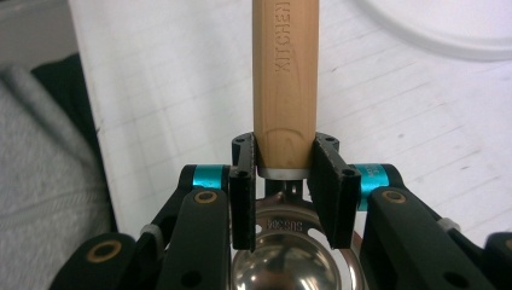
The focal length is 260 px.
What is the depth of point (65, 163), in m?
0.229
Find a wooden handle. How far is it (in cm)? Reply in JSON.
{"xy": [285, 18], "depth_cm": 9.1}
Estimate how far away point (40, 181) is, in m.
0.218
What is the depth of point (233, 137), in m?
0.186
